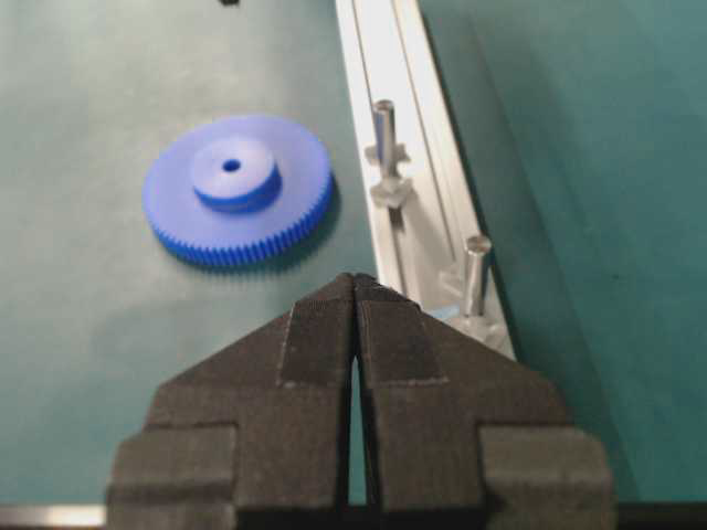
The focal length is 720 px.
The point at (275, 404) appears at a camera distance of 91 mm.
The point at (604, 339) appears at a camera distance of 374 mm.
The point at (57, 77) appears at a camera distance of 563 mm.
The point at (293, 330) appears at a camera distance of 117 mm.
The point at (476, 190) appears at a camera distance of 447 mm.
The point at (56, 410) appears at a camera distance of 381 mm.
